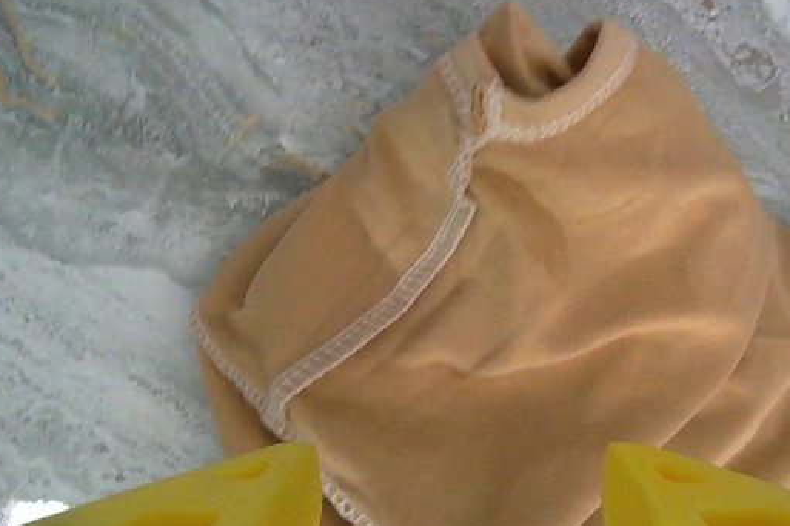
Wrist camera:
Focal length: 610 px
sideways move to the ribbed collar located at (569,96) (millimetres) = right by 23
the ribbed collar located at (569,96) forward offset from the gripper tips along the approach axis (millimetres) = 62
